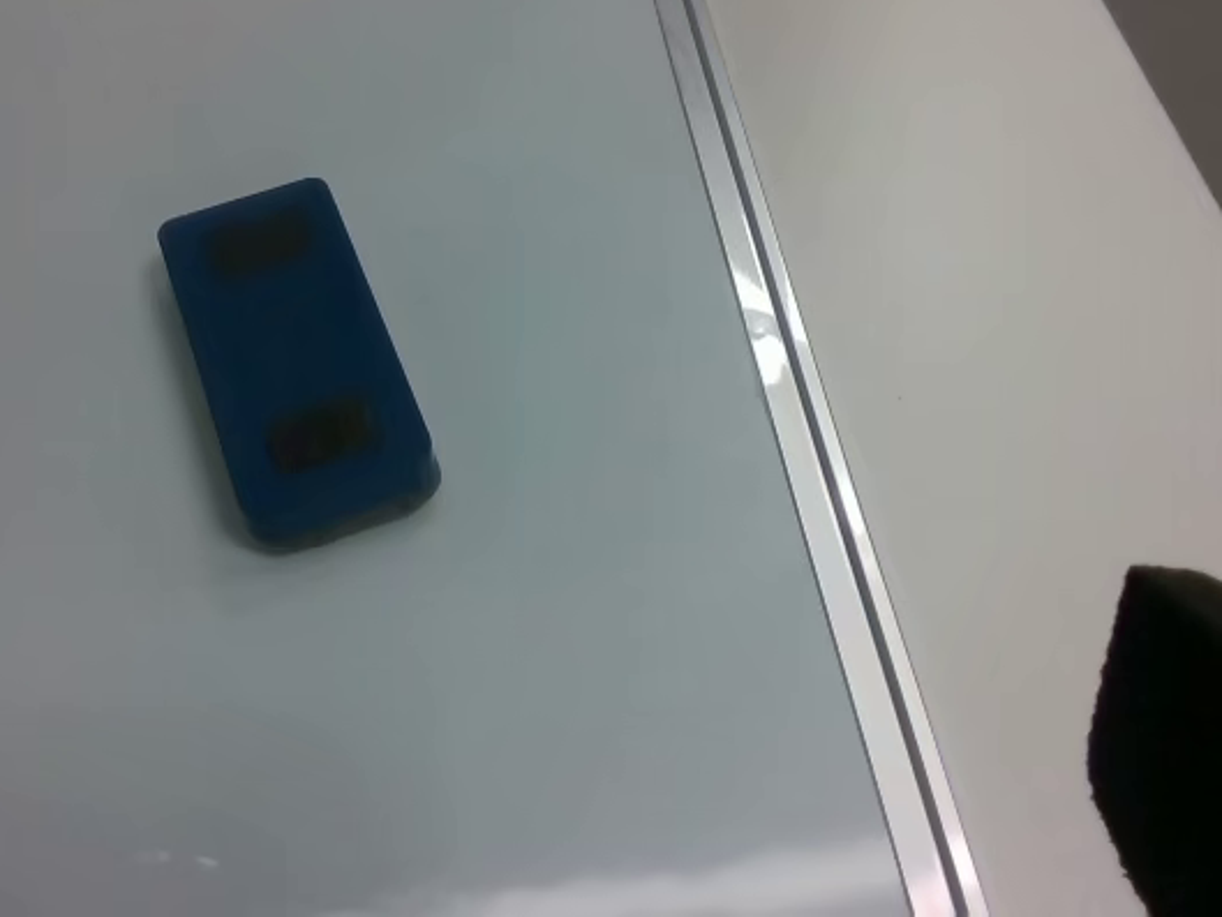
- greater camera distance (the eraser, the pale table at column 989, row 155): the pale table
- the eraser width (real): 5.5 cm
- the eraser at column 292, row 363–the pale table distance: 24.4 cm
